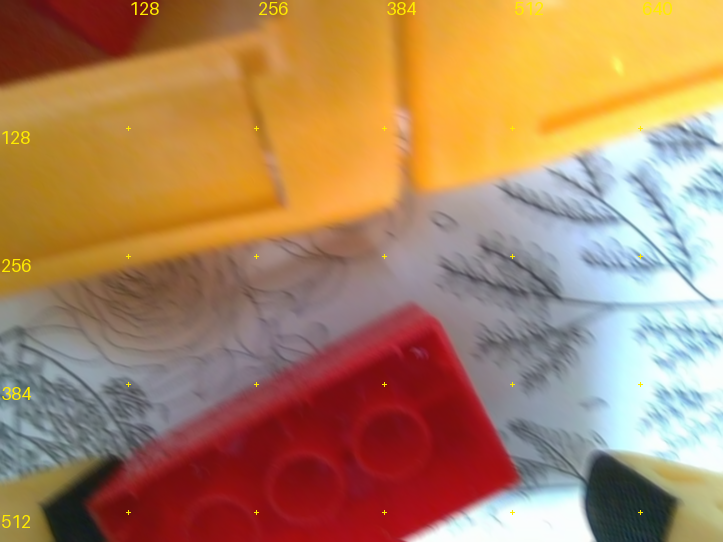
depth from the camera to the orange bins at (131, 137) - 0.052m
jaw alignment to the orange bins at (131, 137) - 0.025m left, 0.065m up
